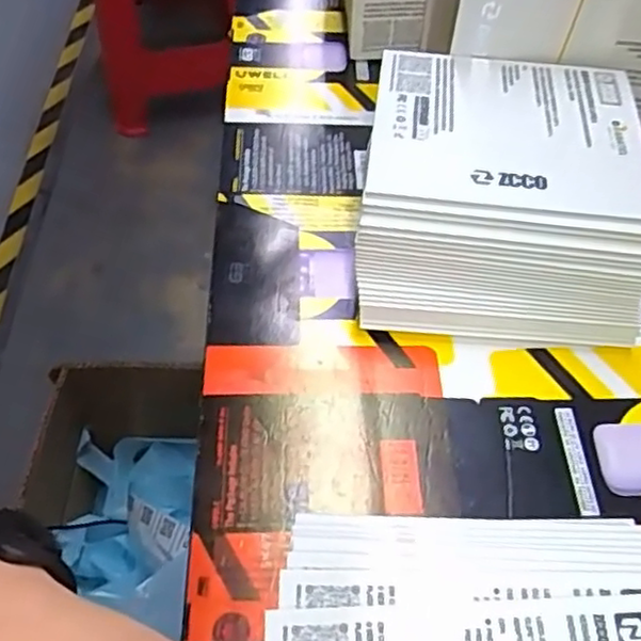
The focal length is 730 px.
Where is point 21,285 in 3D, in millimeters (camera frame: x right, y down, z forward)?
(-558, -66, 1362)

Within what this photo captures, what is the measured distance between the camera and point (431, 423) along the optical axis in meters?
0.30

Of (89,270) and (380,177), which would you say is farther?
(89,270)

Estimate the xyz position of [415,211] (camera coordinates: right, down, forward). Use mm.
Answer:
(39, -45, 297)

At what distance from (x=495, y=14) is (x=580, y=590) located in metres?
0.26

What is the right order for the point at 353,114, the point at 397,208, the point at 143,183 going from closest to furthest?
the point at 397,208
the point at 353,114
the point at 143,183

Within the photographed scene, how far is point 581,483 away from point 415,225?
12.1 cm

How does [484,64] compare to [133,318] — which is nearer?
[484,64]

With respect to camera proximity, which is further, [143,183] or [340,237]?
[143,183]

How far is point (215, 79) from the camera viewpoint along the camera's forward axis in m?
1.51

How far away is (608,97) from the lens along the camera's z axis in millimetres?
341

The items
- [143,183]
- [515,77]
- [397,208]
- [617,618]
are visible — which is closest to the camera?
[617,618]

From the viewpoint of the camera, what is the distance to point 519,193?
0.979ft

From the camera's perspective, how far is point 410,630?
0.22 m

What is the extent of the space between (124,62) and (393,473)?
154.1cm

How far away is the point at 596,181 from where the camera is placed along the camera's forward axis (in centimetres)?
30.1

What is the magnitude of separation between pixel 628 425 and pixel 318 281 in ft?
0.49

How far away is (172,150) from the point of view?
62.25 inches

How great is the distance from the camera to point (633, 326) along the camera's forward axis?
31.0 centimetres

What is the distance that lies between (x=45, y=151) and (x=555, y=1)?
1461mm

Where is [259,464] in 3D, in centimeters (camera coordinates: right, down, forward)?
(-2.4, 5.6, 28.6)

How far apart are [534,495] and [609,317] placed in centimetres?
8.3

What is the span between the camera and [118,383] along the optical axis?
0.76 metres
